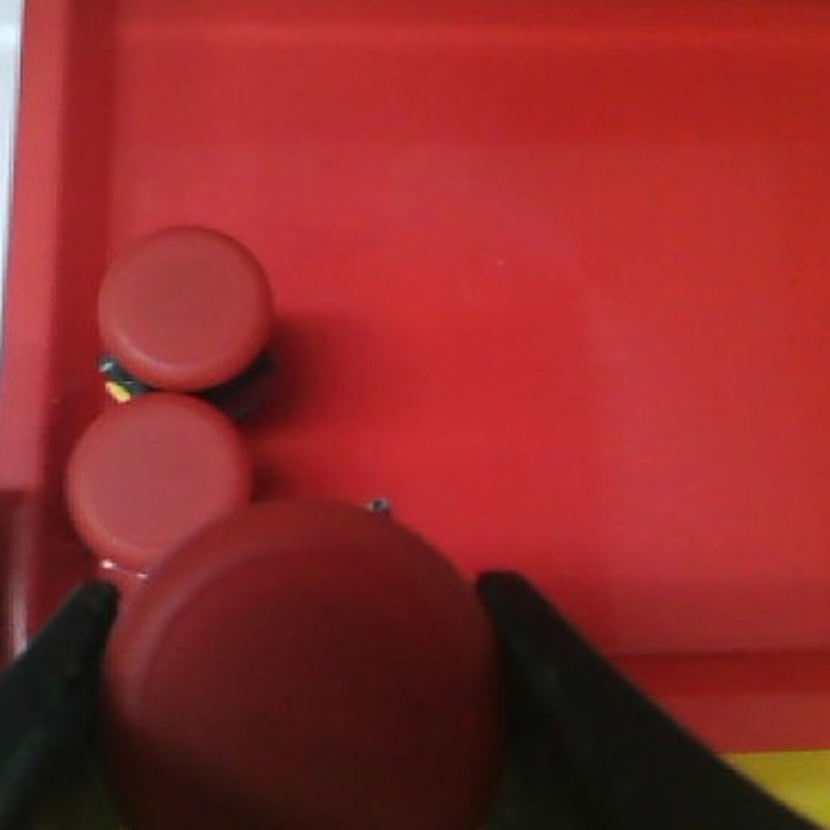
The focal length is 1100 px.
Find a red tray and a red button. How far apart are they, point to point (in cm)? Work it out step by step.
Red tray: at (622, 194), depth ≈ 34.2 cm
Red button: at (303, 665), depth ≈ 9.4 cm
Difference across the image ≈ 12.8 cm
Depth difference = 34.2 − 9.4 = 24.8 cm
Straight-line distance = √(difference across the image² + depth difference²) = √(12.8² + 24.8²) = 27.9 cm
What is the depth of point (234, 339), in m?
0.242
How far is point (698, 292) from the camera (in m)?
0.334
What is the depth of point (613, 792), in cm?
7.4
